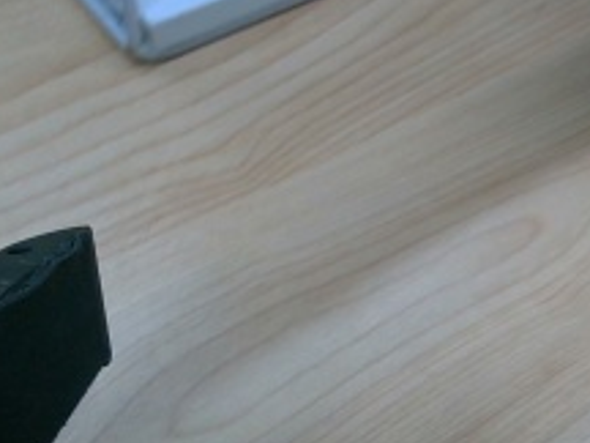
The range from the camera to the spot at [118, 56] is 19.6cm.
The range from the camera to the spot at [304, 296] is 14.6cm.
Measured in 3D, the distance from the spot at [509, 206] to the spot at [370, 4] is 9.3cm.
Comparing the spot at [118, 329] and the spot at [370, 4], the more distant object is the spot at [370, 4].
